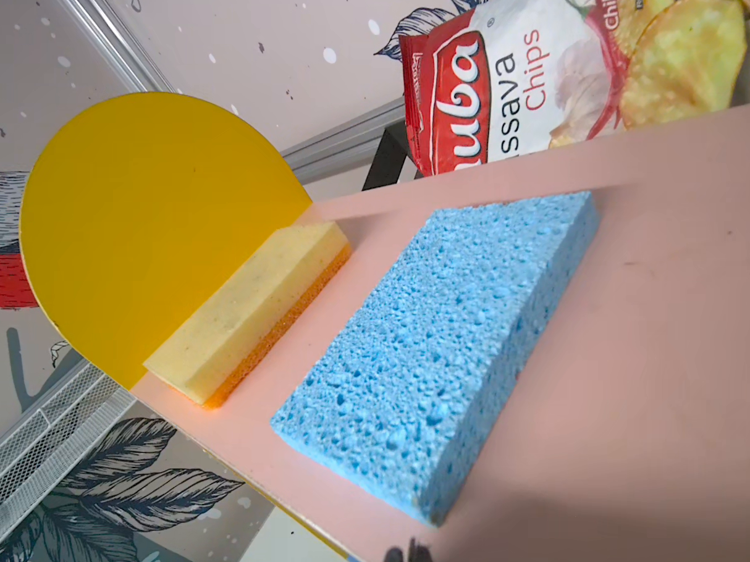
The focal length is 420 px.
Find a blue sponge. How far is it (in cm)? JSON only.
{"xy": [432, 355], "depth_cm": 13.2}
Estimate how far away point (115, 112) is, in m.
0.263
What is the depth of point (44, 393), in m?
0.559
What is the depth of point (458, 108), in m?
0.299
